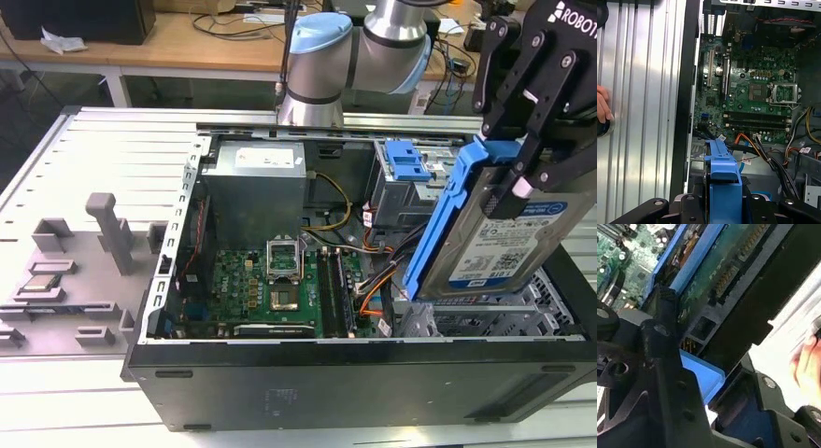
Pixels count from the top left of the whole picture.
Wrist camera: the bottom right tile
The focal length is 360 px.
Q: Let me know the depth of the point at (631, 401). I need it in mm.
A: 98
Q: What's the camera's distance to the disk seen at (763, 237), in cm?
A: 11.0
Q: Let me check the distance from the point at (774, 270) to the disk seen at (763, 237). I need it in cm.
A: 1.0
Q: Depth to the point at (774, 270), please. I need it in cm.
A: 11.2
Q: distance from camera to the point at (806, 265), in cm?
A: 11.1
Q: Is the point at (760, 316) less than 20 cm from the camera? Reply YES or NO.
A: YES
